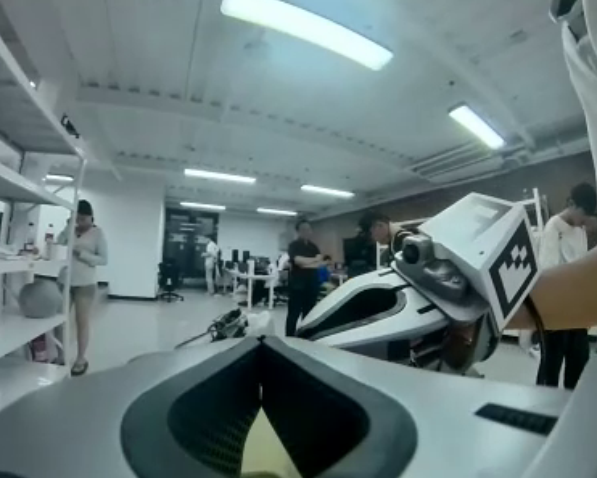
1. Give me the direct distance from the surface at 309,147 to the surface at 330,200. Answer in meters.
Roughly 2.01 m in a straight line.
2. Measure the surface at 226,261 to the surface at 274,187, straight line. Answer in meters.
They're about 2.01 m apart.
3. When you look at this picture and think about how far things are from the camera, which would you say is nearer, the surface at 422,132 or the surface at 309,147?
Pretty sure it's the surface at 422,132.
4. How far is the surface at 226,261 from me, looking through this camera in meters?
The camera is 5.36 m from the surface at 226,261.
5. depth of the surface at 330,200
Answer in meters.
5.67 m from the camera.
